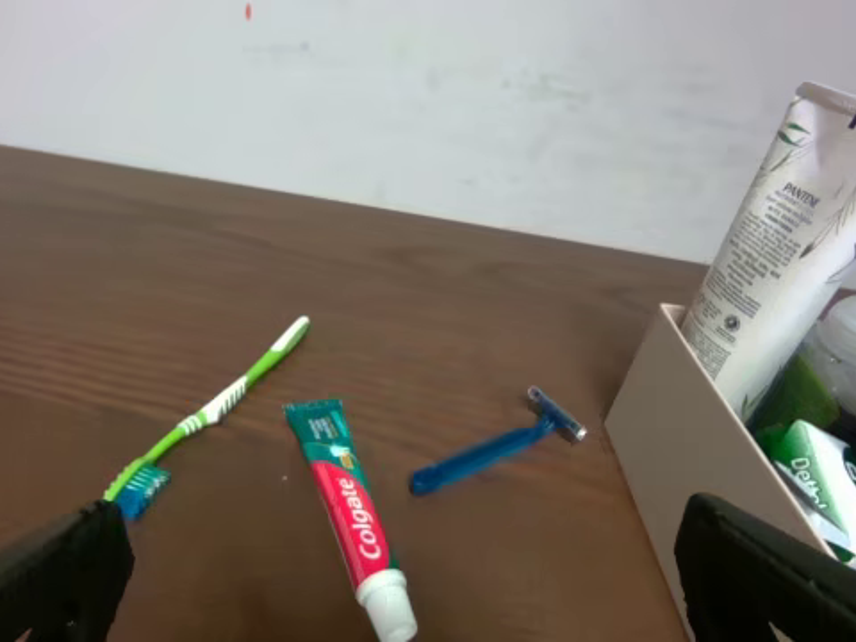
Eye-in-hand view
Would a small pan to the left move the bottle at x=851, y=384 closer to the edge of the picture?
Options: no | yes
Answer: yes
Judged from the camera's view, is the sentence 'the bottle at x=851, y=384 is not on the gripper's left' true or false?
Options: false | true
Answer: true
